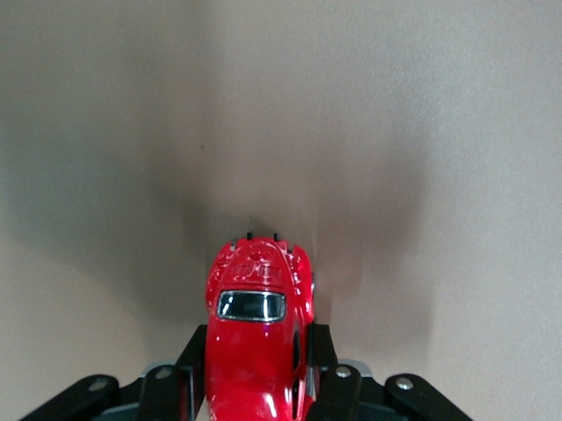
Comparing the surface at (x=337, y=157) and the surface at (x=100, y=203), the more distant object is the surface at (x=100, y=203).
